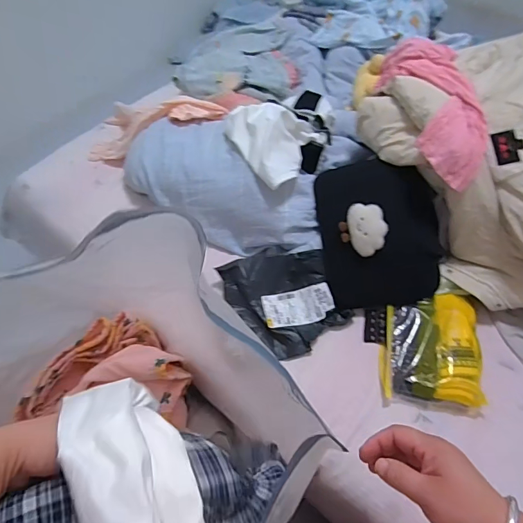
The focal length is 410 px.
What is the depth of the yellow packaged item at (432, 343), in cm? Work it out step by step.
Endpoints: (441, 293), (442, 402)
Actual span ≈ 21.9 cm
Span in pixels = sqrt((442 - 441)^2 + (402 - 293)^2) = 109 px
Depth = focal length * actual span / span in pixels = 410 * 21.9 / 109 = 82.4 cm
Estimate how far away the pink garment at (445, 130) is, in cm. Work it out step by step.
Endpoints: (388, 53), (475, 176)
Actual span ≈ 30.7 cm
Span in pixels = sqrt((475 - 388)^2 + (176 - 53)^2) = 151 px
Depth = focal length * actual span / span in pixels = 410 * 30.7 / 151 = 83.4 cm
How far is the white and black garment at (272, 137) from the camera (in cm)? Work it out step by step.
Endpoints: (225, 133), (330, 133)
Actual span ≈ 24.4 cm
Span in pixels = 330 - 225 = 105 px
Depth = focal length * actual span / span in pixels = 410 * 24.4 / 105 = 95.3 cm
